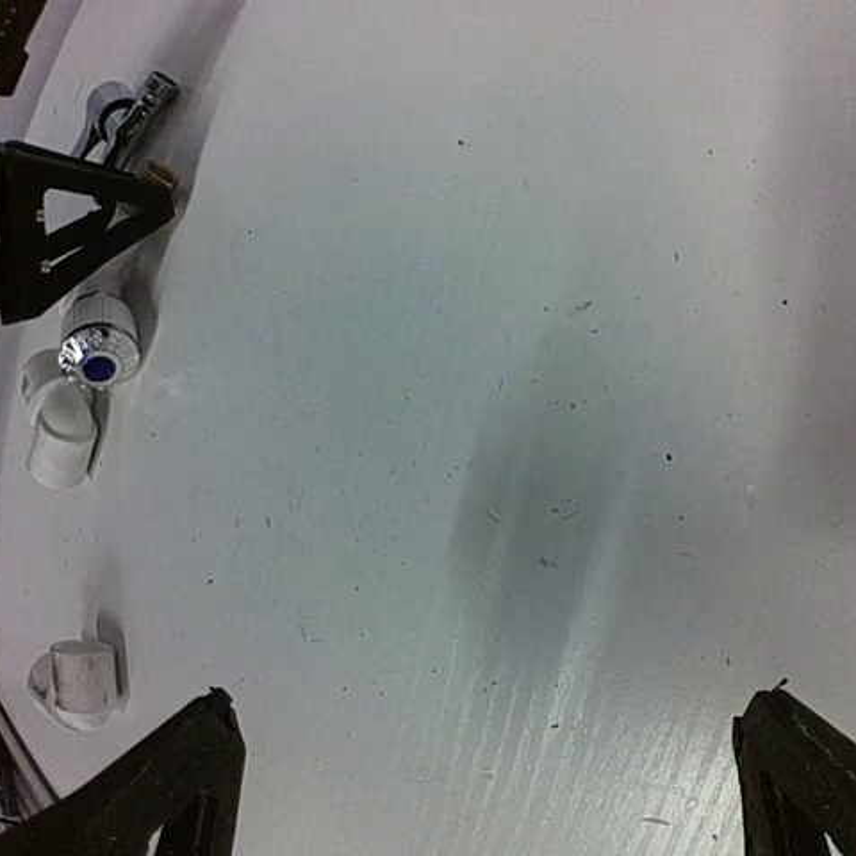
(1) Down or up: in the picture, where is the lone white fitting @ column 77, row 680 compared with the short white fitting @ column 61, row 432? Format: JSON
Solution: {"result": "down"}
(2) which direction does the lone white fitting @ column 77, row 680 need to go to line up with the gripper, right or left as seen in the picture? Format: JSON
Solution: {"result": "right"}
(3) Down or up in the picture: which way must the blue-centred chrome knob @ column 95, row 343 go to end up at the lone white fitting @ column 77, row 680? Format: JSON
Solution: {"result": "down"}
